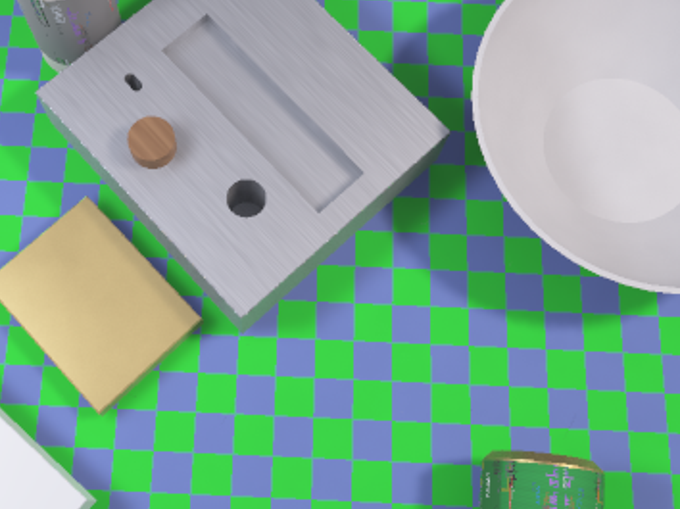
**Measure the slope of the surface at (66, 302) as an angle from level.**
~0°

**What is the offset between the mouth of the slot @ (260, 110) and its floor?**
~0.8 centimetres

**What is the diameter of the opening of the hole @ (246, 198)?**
~1.9 centimetres

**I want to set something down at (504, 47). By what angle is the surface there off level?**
~56°

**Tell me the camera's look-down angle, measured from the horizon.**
~75°

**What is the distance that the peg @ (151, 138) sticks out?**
~1.2 centimetres

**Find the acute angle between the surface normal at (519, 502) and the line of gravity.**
~35°

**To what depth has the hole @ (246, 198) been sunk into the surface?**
~3.7 centimetres

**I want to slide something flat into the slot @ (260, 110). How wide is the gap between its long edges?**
~3.0 centimetres

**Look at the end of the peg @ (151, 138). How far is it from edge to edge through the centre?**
~2.2 centimetres

